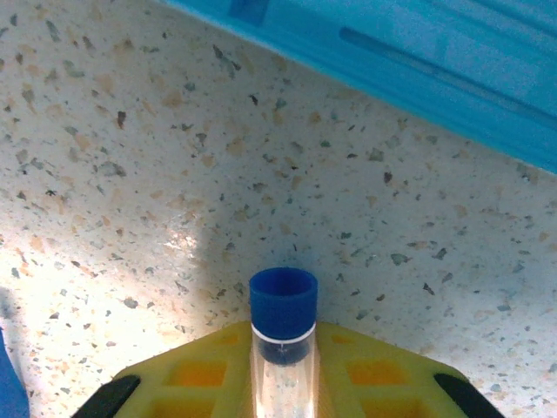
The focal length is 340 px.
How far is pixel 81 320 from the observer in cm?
9.4

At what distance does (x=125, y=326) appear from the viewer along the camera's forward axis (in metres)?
0.09

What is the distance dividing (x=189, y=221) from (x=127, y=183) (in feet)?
0.05

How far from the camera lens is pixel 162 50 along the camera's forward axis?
68 mm

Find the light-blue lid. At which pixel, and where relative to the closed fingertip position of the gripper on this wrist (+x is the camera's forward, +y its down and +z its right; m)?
(418, 61), offset (-0.032, -0.062, 0.024)

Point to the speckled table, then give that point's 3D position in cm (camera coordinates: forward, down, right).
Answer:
[131,174], at (7.8, -0.9, -3.4)

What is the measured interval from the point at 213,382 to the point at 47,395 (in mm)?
71

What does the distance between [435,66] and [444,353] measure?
7.4 centimetres

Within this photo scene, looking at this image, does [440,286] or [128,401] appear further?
[440,286]

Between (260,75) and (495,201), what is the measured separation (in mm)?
59

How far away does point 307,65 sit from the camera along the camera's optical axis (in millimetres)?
68

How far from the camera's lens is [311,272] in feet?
0.28

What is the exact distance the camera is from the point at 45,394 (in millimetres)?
104

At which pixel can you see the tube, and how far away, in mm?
(283, 375), 77 mm

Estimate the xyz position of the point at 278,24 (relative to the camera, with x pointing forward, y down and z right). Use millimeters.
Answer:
(60, -33, 0)

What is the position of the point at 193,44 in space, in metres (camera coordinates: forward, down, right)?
(0.067, -0.033, -0.017)

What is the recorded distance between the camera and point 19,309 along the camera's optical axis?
0.305ft

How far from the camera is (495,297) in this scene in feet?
0.28

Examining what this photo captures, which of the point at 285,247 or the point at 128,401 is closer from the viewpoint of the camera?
the point at 128,401
